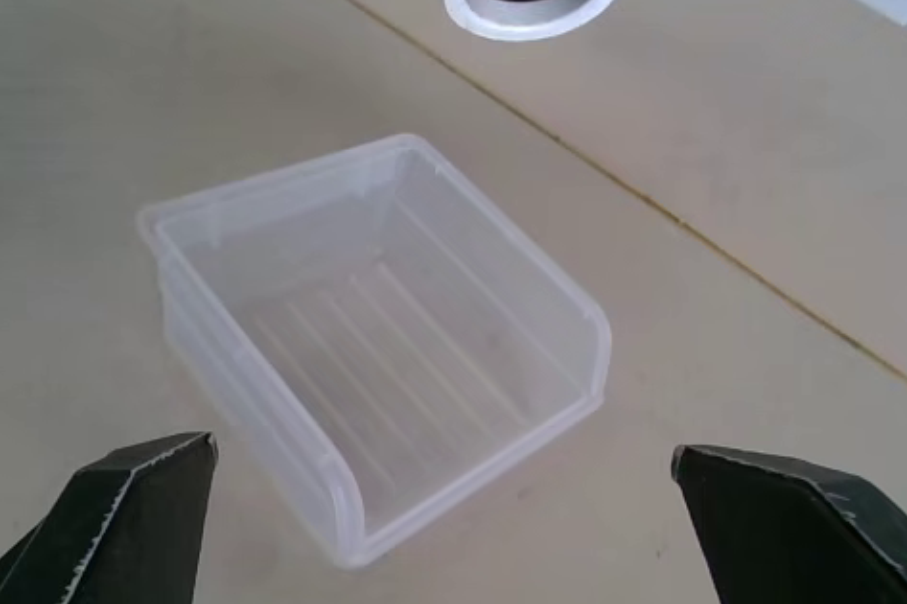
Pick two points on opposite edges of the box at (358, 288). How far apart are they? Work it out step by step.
Real size: about 11.0 cm
Edges: (277, 170), (491, 479)
Size in the image = sqrt((491 - 277)^2 + (479 - 170)^2) = 376 px
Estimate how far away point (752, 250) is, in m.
0.345
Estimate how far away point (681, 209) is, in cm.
34.9
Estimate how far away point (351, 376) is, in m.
0.242
